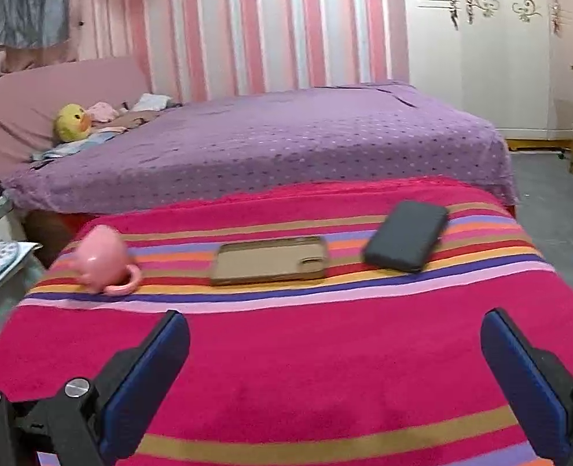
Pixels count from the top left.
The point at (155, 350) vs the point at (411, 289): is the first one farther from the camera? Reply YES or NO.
NO

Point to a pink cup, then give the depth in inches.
(105, 259), 16 inches

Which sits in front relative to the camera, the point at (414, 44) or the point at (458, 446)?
The point at (458, 446) is the nearer one.

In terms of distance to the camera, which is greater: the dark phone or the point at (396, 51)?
The point at (396, 51) is the farther one.

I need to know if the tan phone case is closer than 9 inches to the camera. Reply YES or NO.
NO

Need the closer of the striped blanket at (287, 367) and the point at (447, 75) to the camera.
The striped blanket at (287, 367) is the nearer one.

